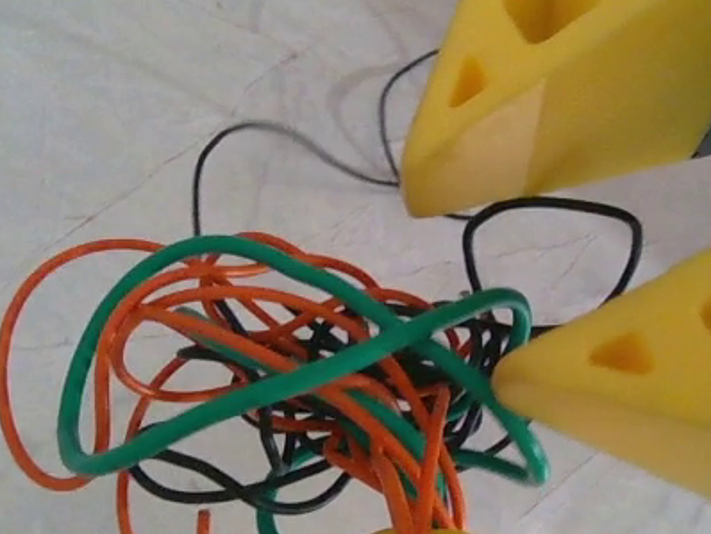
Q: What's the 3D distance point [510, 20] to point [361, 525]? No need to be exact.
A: Approx. 17 centimeters.
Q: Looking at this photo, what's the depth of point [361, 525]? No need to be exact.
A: Approx. 22 centimeters.
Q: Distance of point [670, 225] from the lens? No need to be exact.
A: Approx. 30 centimeters.
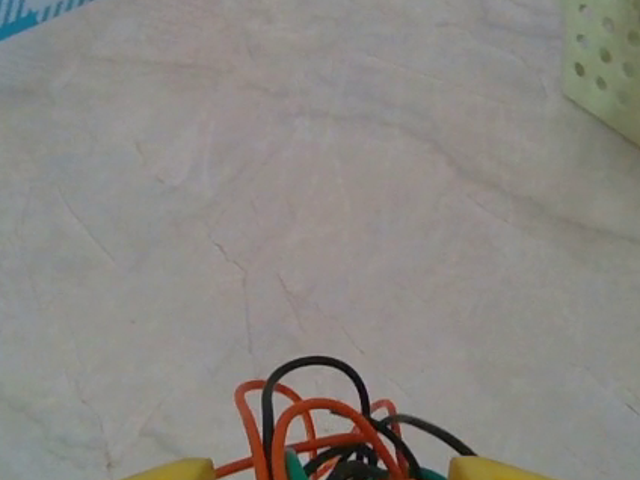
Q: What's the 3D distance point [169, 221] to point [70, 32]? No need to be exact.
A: Approx. 27 centimeters.
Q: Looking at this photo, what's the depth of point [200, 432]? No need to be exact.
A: Approx. 23 centimeters.
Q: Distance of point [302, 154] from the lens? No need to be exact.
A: Approx. 33 centimeters.
